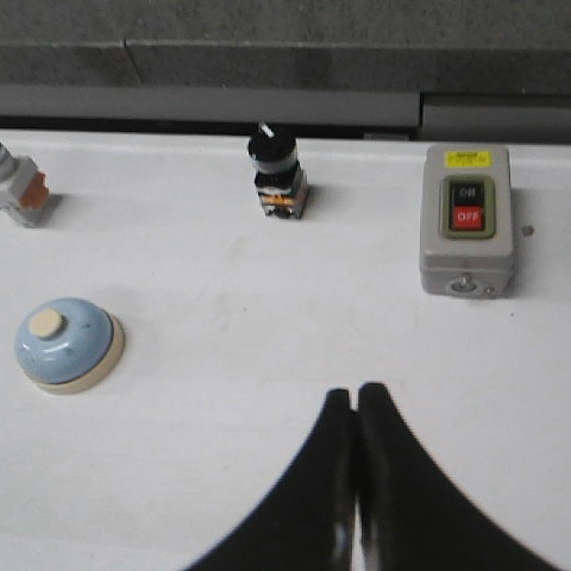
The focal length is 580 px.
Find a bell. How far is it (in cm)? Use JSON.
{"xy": [69, 345], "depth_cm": 36.5}
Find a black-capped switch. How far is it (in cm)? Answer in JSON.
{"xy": [276, 170], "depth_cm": 41.1}
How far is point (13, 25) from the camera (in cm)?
46.4
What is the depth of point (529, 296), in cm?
39.9
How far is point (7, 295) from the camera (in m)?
0.43
